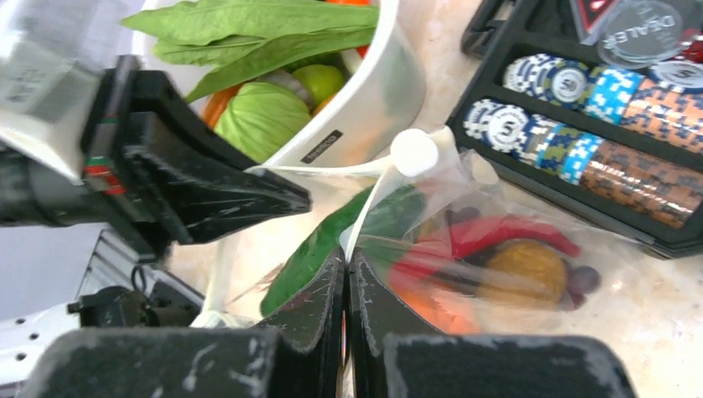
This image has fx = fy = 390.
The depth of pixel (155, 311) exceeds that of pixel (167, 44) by 10.1 cm.
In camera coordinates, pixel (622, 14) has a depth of 28.5 cm.
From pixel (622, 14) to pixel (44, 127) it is 36.7 cm.
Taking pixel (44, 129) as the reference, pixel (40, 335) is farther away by 23.6 cm.
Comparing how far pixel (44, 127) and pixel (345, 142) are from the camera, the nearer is pixel (44, 127).
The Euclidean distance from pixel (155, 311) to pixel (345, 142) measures 33.3 cm.
